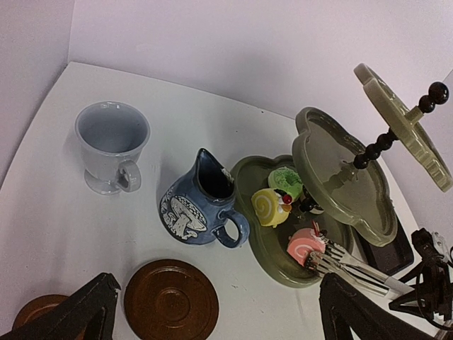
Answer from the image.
To stop the blue jug from being pushed sideways into the pink roll at 306,246, which side of the blue jug should a stopper go on, left or right, as the camera sees it? Return JSON. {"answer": "right"}
Suppose the robot is aiming for the pink roll at 306,246 but is positioned above the blue jug by mistake. To fix this, should it move right or left? Return JSON. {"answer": "right"}
Which side of the green cake is its near side to the gripper, right or left, as the camera sees it? Return JSON. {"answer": "left"}
To get farther from the green cake, which way should the gripper slide sideways in the camera's view, right or left? Return JSON. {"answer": "left"}
